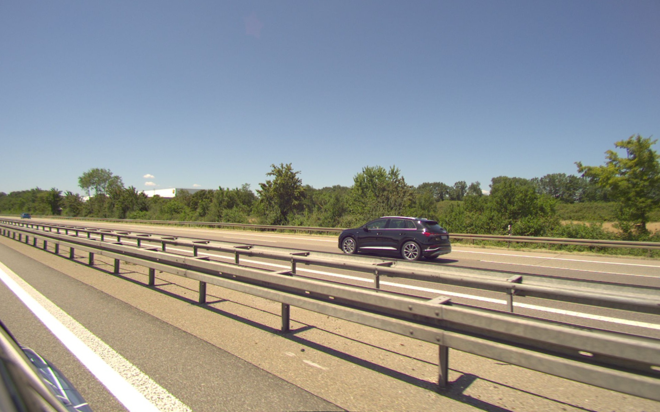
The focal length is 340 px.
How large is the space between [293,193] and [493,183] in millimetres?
20315

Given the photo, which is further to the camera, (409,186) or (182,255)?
(409,186)

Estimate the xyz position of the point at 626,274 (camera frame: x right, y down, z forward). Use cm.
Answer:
(920, 206, 1046)

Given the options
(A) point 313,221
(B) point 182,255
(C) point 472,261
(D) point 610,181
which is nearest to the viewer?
(C) point 472,261

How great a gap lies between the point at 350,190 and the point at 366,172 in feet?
16.7

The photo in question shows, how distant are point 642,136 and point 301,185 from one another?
90.6 feet

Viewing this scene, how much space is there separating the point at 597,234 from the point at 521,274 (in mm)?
13188

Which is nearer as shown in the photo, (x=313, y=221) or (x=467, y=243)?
(x=467, y=243)

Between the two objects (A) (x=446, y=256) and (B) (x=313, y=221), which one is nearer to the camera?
(A) (x=446, y=256)

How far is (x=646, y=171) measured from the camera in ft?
60.7

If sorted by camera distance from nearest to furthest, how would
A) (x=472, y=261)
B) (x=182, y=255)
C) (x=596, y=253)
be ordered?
(x=472, y=261), (x=182, y=255), (x=596, y=253)

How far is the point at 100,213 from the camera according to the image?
259 feet

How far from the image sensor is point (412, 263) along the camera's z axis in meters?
11.9

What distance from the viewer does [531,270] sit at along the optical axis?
1053cm

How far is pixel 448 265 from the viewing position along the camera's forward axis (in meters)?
11.4

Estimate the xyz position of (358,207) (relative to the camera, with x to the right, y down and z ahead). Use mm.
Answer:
(2941, 256, 30492)

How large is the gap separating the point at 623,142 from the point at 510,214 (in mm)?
6877

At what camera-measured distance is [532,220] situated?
2163 centimetres

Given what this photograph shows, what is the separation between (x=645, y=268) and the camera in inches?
471

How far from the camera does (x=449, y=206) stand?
83.0ft

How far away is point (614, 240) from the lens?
53.9 ft

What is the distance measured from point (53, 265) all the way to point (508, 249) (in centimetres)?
1285

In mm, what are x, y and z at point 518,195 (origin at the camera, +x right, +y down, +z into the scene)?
(12322, -549, 21870)
